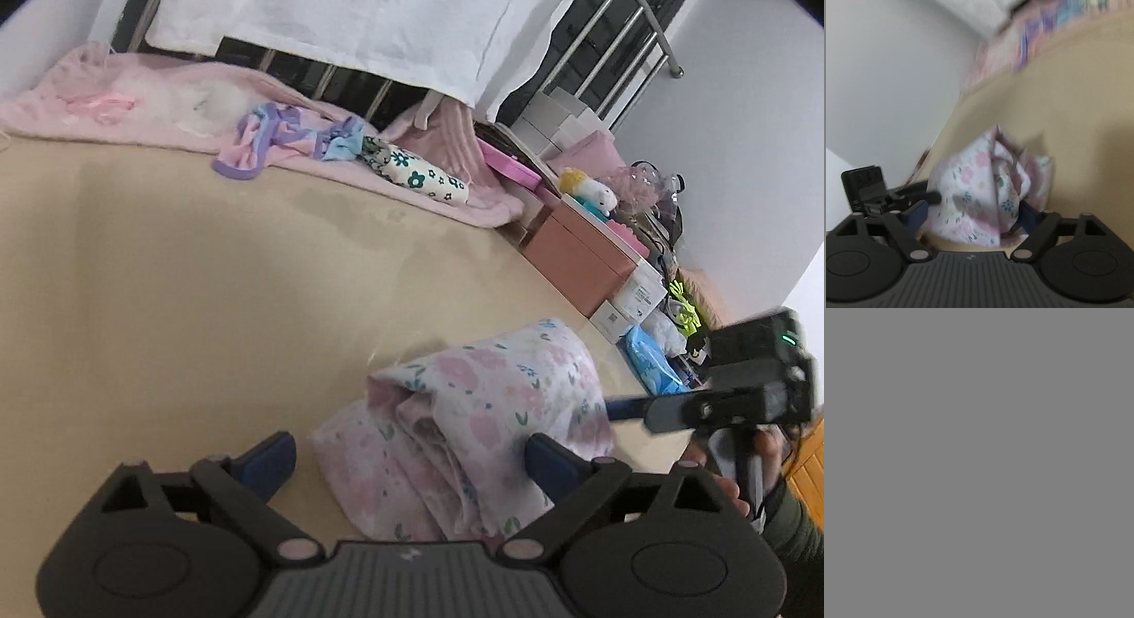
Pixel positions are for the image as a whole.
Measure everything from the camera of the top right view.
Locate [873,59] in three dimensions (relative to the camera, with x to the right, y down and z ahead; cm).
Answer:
(-39.4, -36.1, 50.9)

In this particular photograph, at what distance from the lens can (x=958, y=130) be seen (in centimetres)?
49.5

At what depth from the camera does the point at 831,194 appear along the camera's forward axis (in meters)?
0.618

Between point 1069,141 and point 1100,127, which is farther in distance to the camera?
point 1069,141

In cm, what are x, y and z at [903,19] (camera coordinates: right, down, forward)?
(-32.9, -61.0, 56.9)

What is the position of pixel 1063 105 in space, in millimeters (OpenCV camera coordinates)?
(118, -68, 223)

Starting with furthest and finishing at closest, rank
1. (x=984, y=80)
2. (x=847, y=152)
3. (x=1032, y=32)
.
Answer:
(x=984, y=80) → (x=847, y=152) → (x=1032, y=32)

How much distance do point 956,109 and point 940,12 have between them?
0.568m

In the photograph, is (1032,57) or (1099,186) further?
(1032,57)

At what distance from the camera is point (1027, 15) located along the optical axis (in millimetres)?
509

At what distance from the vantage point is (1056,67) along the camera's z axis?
294mm

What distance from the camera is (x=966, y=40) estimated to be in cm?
75.3

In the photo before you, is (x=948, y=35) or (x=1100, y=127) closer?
(x=1100, y=127)

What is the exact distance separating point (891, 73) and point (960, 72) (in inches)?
11.70

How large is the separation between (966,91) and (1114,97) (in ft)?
1.997

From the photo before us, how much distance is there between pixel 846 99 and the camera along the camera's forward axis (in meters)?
0.459

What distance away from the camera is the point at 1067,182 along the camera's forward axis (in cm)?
15.8

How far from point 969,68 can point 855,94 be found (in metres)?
0.500

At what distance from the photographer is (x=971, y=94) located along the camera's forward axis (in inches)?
24.63

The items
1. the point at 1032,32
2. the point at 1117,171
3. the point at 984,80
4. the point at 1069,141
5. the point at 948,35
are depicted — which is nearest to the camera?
the point at 1117,171

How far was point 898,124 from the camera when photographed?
1.848 ft

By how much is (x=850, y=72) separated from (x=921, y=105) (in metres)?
0.310

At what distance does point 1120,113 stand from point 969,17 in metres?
0.951
